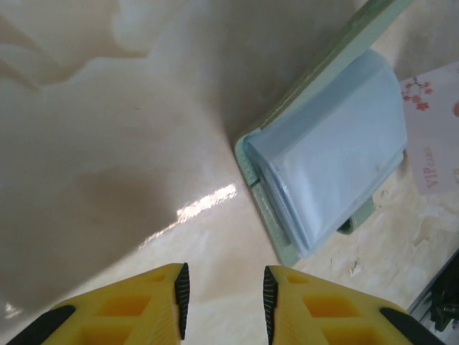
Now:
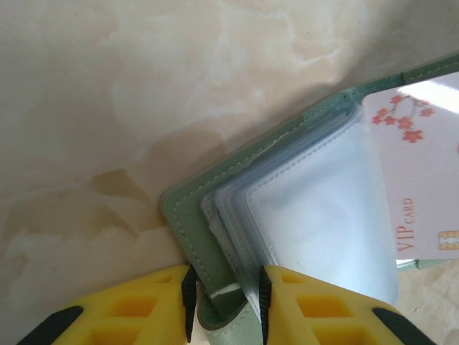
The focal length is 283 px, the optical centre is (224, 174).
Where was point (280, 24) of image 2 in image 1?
out of view
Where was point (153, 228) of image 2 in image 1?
[55, 82]
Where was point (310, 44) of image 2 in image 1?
out of view
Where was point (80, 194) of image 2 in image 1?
out of view
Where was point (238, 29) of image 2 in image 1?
out of view
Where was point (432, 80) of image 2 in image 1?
out of view
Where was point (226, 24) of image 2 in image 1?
out of view
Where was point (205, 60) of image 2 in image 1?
out of view
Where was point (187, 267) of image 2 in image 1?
on the gripper
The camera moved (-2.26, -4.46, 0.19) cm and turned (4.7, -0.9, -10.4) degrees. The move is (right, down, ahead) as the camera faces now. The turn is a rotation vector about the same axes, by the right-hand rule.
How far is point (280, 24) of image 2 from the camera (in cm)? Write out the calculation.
Match in image 1: out of view, so can't triangulate
Depth ~ 9.0 cm
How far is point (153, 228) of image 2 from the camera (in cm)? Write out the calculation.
Match in image 1: (55, 82)
Lens distortion: small
With the camera's turn undone = (55, 82) rotated by (-4.7, 0.9, 10.4) degrees = (82, 80)
Parallax in y = 80 - 228 = -148 px
Pixels from centre = 80 - 174 = -94 px
Depth = (focal length * move down - pixels from centre * move ahead) / parallax = (283 * (-4.46) - (-94) * 0.19) / (-148) = (-1262.18 - (-17.86)) / (-148) = -1244.32 / (-148) = 8.4 cm
